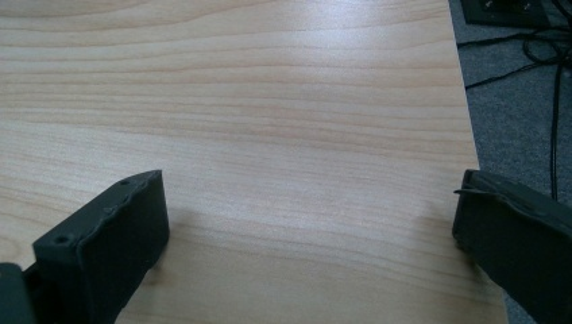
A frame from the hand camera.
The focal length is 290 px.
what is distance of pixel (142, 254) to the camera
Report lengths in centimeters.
Estimated at 7.2 centimeters.
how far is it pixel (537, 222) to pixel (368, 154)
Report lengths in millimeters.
Close to 58 millimeters.
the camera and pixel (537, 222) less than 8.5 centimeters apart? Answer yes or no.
Yes.
